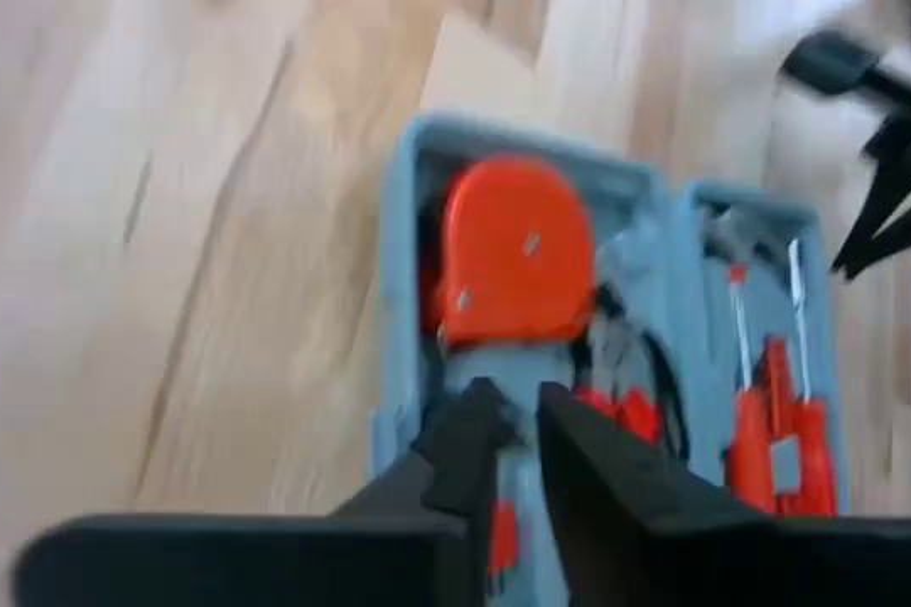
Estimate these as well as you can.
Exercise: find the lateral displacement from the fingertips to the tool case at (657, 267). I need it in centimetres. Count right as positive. +6.2
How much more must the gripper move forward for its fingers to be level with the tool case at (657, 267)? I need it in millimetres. 103
